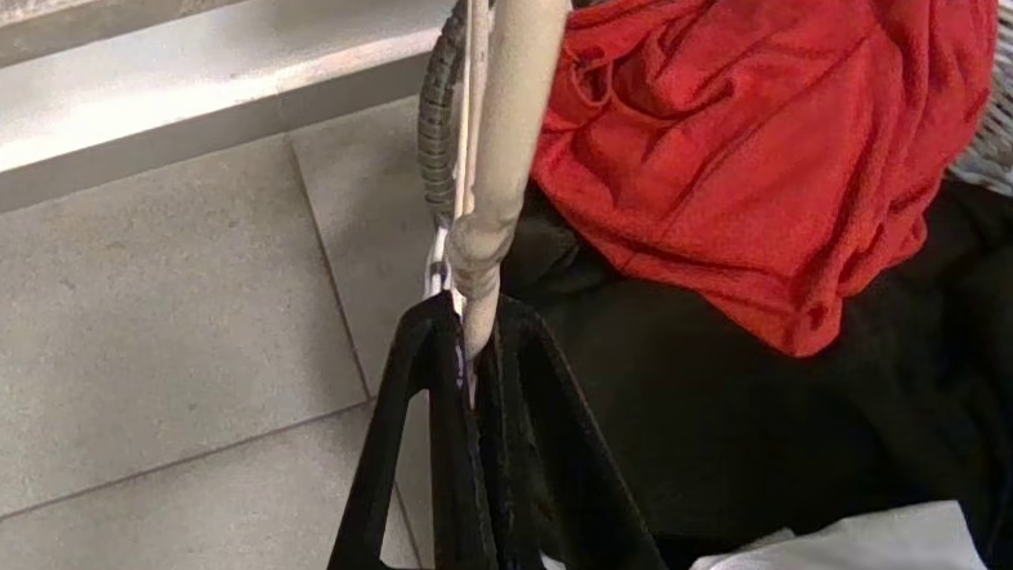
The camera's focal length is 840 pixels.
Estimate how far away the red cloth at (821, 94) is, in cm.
35.2
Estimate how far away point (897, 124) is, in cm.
33.4
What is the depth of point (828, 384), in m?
0.370
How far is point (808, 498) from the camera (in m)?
0.373
